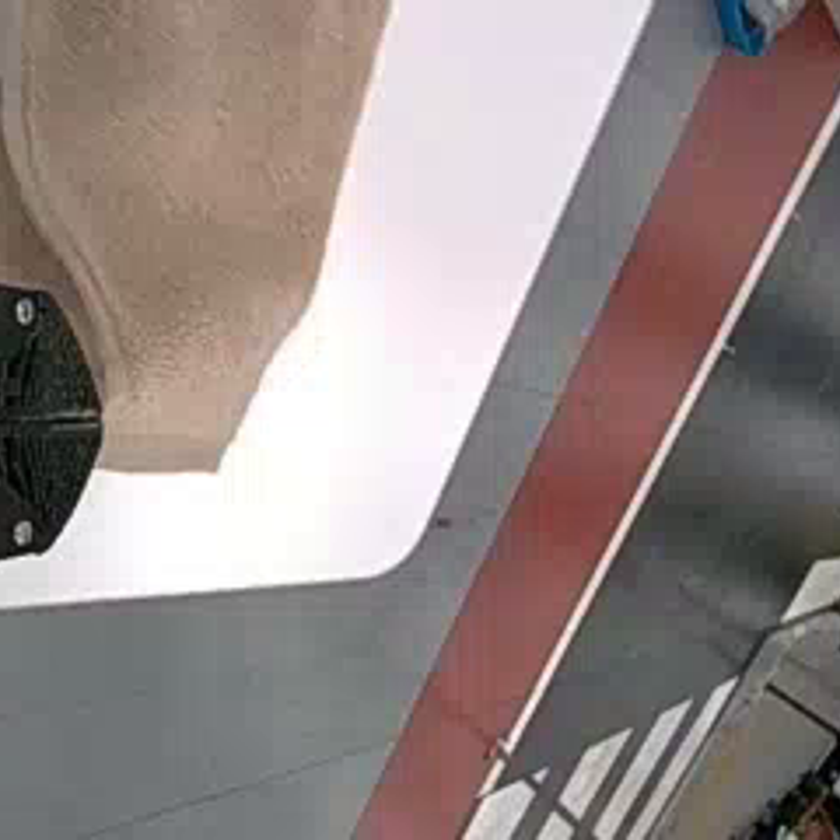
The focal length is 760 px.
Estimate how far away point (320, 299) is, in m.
0.392
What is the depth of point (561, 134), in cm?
45.5
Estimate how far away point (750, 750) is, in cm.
707.0
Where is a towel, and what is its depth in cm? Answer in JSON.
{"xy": [5, 201], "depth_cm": 27.4}
